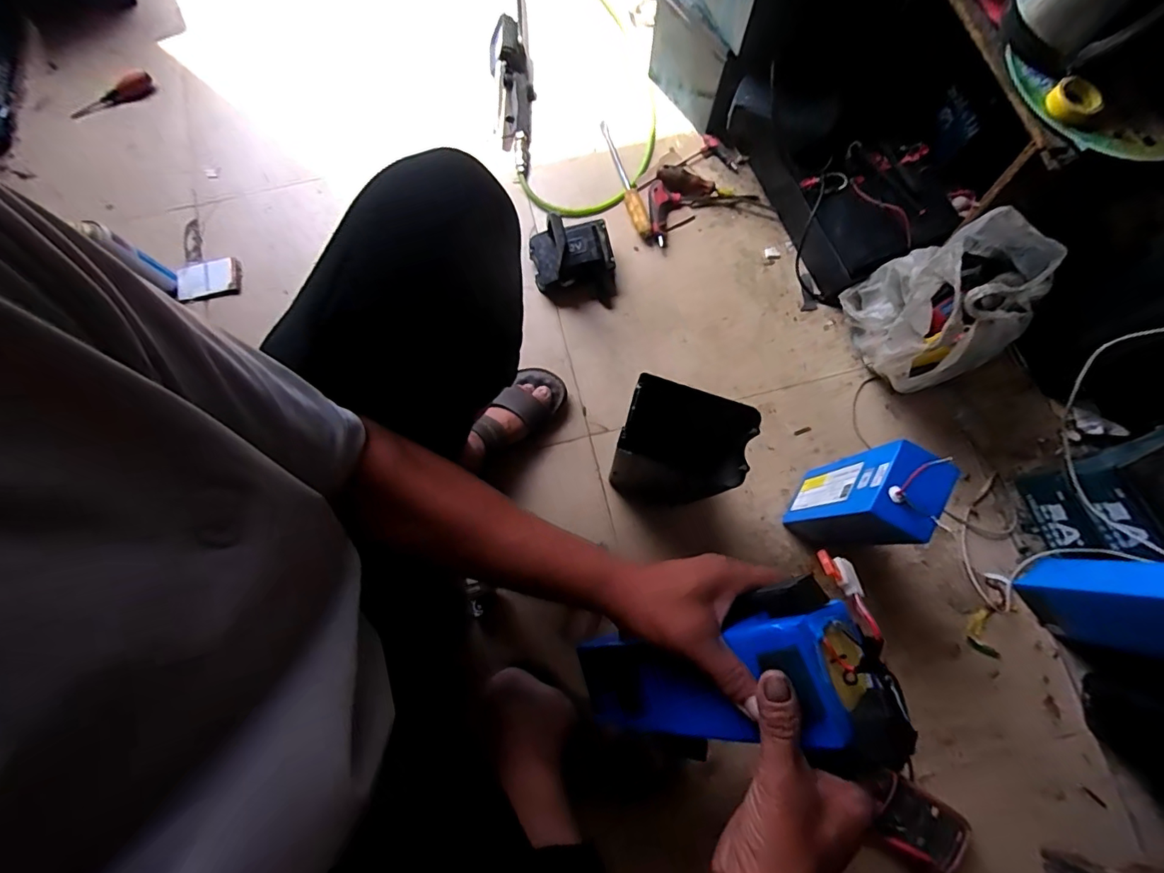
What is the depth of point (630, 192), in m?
0.893
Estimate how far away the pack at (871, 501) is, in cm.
66.7
